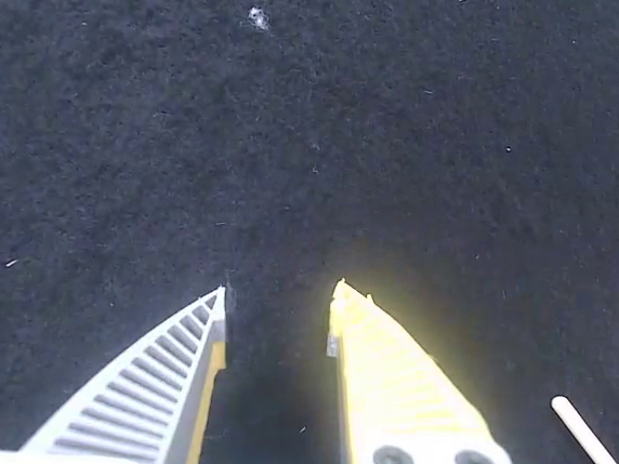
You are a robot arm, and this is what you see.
Tell me the distance from the viewpoint to the surface at (143, 462). I need it in cm. A rough figure will do. Say it as you would aloud. Seven centimetres.
Tell me the distance between the camera and the surface at (325, 406). I need it in cm. A rough figure will do. Say it as you would aloud. Fifteen centimetres.
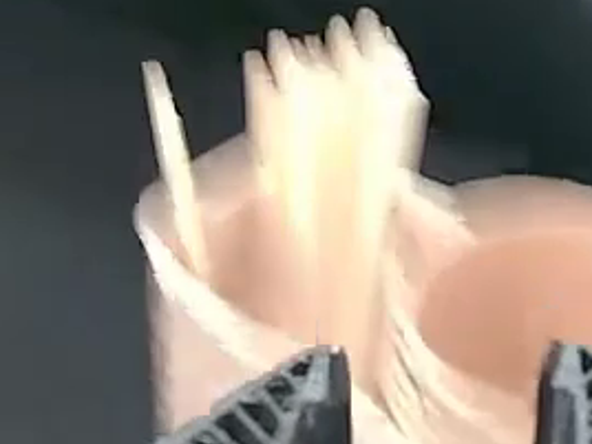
Tell me the distance from the viewpoint to the surface at (107, 177). I need it in cm. A rough figure will do. Say it as you would aloud. Forty-six centimetres.
Tell me the distance between the camera and the surface at (226, 135). I need it in cm. A rough figure will do. Say it as you would aloud. Fifty centimetres.
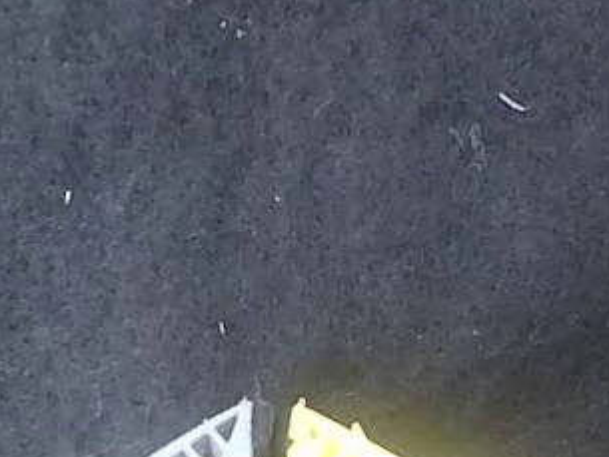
Tell me the distance from the viewpoint to the surface at (136, 432). I need it in cm. A rough figure will do. Say it as you would aloud. Thirteen centimetres.
Tell me the distance between the camera and the surface at (298, 394). I need it in cm. A rough figure will do. Say it as you would aloud. Thirteen centimetres.
